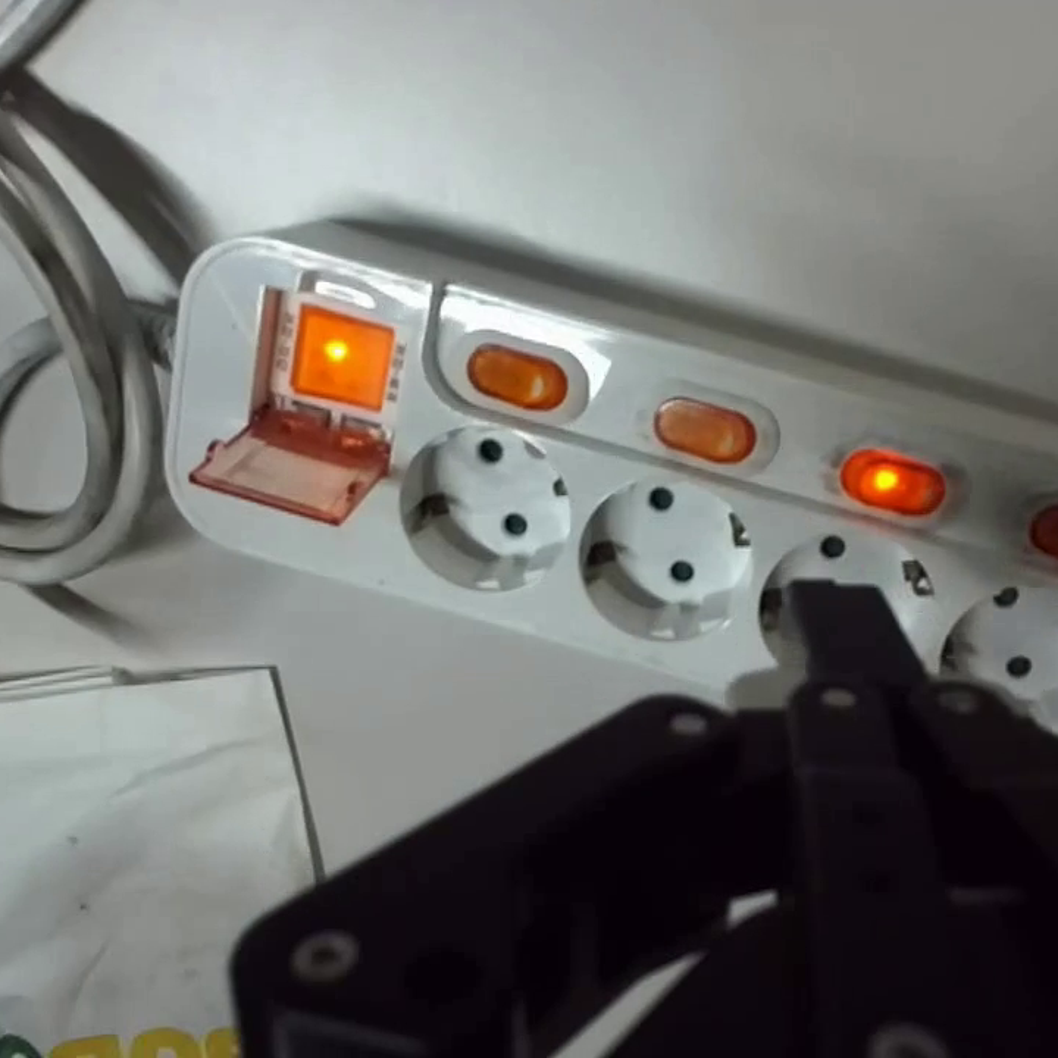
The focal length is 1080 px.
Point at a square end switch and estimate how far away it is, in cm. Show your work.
Pixel: (343, 357)
Opposite edges: (294, 347), (388, 370)
Apparent size = sqrt((388 - 294)^2 + (370 - 347)^2) = 97 px
Real size: about 2.2 cm
Depth = focal length * real size / apparent size = 1080 * 2.2 / 97 = 24.5 cm
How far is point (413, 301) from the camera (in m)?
0.23
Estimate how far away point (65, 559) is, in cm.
27.6
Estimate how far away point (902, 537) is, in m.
0.24
